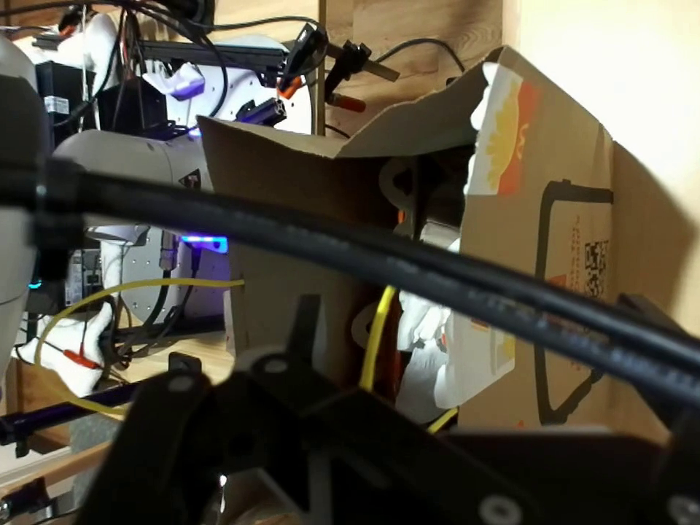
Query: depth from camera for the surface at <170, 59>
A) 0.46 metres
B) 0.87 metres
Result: B
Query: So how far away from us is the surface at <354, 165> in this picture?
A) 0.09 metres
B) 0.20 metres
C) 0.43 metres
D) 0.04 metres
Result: C
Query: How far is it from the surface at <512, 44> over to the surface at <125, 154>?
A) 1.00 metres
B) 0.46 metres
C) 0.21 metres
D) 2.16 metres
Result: B
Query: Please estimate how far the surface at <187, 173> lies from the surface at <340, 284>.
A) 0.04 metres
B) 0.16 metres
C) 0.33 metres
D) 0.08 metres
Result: C
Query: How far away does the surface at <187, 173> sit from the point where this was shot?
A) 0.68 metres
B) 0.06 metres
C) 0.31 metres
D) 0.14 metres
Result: A
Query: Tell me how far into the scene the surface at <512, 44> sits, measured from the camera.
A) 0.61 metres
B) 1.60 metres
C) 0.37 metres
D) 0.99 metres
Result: A
